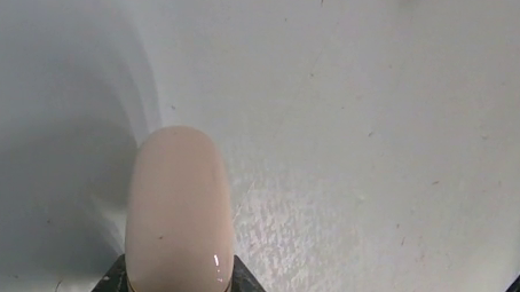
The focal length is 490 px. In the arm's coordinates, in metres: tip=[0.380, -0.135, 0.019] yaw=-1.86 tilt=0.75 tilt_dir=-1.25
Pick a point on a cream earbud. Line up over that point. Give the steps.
Cream earbud: at (179, 237)
Where the gripper would land: (160, 247)
Offset right in the picture ≈ -0.025 m, after correcting for the viewing angle (in raw pixels, the point is right of the landing spot)
Offset up in the picture ≈ 0.033 m
Picture right, in the arm's axes = (cos(yaw), sin(yaw)) = (cos(-1.86), sin(-1.86)) = (-0.285, -0.958)
Picture up, in the arm's axes = (-sin(yaw), cos(yaw)) = (0.958, -0.285)
Move = offset right · picture right + offset up · picture up = -0.025 · (-0.285, -0.958) + 0.033 · (0.958, -0.285) = (0.039, 0.015) m
Goal = tip + move = (0.380, -0.135) + (0.039, 0.015) = (0.419, -0.120) m
Length of the move = √(0.039² + 0.015²) = 0.042 m
Lined up already (within 0.02 m)? 0.042 ≥ 0.02, so no
